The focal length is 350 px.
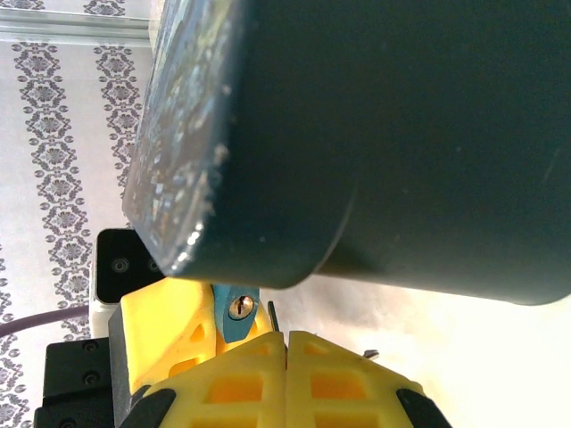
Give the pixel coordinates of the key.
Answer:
(272,314)

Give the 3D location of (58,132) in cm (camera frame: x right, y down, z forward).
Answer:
(-42.4, -16.0, 64.9)

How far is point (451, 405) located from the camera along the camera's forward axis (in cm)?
15.4

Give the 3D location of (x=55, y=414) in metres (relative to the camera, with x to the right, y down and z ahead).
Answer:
(-0.089, 0.076, 0.135)

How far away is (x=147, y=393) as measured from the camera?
0.063 metres

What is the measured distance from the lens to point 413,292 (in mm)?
164

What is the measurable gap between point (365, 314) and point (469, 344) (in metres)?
0.067

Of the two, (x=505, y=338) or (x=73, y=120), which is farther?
(x=73, y=120)

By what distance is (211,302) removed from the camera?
0.108 metres

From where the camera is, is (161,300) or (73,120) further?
(73,120)

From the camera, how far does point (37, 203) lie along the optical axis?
0.620 metres

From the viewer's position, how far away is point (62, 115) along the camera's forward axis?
25.78 inches

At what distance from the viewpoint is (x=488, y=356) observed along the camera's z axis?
0.438 ft

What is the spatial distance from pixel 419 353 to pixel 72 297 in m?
0.642

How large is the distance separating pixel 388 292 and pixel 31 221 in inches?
26.08

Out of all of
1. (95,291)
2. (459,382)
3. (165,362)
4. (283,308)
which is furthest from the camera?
(283,308)

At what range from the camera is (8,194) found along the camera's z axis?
60.3 cm

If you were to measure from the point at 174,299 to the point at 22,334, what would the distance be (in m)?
0.651
